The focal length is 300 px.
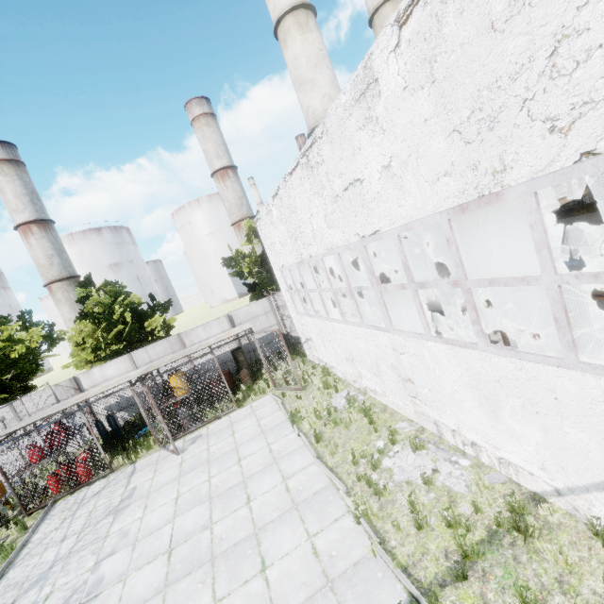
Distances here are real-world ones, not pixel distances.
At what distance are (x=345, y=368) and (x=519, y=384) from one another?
7370 millimetres

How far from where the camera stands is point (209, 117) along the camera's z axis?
2389 inches

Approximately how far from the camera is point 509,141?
3.54m

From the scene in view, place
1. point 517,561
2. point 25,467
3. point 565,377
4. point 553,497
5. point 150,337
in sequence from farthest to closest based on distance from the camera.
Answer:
point 150,337 → point 25,467 → point 553,497 → point 517,561 → point 565,377

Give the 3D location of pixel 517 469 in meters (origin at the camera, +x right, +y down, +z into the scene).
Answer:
(3.93, 3.05, 5.50)

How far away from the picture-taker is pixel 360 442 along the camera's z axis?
27.5ft

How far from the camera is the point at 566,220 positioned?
855 centimetres

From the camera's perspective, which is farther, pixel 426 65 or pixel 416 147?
pixel 416 147

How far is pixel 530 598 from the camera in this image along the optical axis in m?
3.72

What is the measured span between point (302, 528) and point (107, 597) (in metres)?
4.52

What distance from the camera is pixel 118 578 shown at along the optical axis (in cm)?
690

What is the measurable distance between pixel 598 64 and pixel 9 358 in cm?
2758

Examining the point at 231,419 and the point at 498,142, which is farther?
the point at 231,419

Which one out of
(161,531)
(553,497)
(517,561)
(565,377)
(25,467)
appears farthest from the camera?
(25,467)

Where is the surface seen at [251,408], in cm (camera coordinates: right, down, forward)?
(-221, 464, 1321)

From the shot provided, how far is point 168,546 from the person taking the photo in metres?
7.20

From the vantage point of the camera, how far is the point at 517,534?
4.82 metres

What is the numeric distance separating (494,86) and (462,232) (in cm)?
799

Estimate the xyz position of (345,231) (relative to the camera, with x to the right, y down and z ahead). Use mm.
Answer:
(1124, -1801, 7734)

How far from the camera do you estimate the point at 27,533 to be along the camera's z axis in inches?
388

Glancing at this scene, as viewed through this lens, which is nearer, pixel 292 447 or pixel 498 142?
pixel 498 142

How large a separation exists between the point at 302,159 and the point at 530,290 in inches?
312

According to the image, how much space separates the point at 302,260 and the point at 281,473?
712 cm
